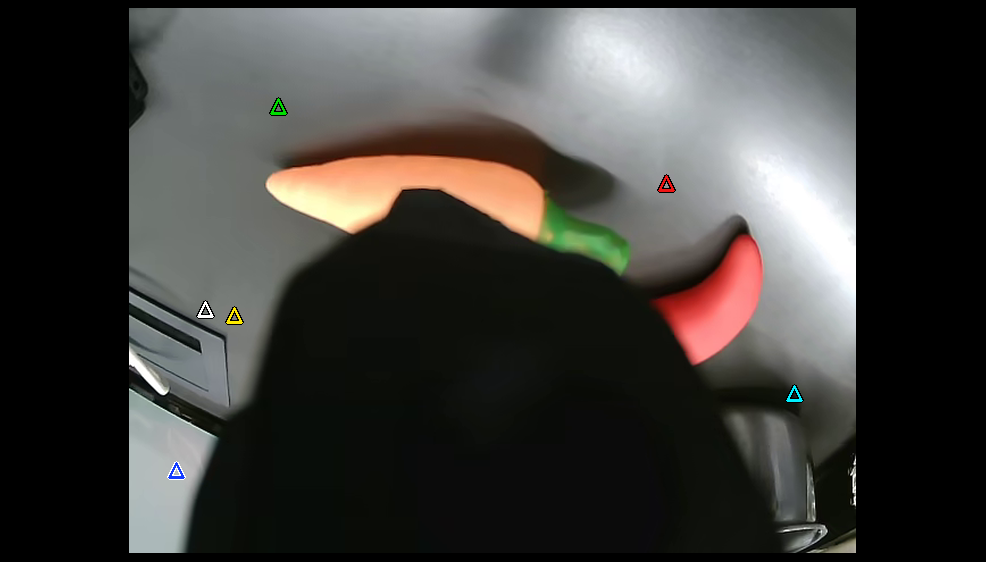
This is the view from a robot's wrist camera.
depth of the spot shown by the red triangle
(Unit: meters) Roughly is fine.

0.18

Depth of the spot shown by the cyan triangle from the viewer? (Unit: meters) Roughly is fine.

0.28

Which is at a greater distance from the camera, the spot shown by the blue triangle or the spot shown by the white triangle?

spot shown by the blue triangle

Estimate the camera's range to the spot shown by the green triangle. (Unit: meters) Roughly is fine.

0.17

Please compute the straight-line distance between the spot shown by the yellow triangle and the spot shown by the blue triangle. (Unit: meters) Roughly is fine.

0.28

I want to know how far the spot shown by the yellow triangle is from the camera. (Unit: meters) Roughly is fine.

0.29

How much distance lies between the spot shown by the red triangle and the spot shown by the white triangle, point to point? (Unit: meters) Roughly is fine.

0.29

